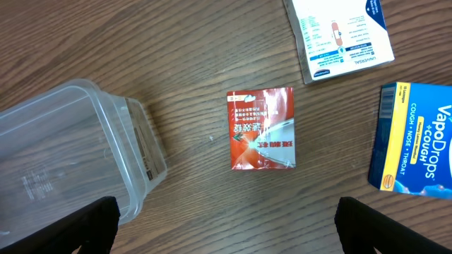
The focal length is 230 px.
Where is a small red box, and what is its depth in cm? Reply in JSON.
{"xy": [259, 108], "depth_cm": 24.4}
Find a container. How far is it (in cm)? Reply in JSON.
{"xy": [82, 154], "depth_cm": 31.0}
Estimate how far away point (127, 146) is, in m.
0.209
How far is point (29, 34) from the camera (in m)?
0.308
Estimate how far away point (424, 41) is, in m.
0.245
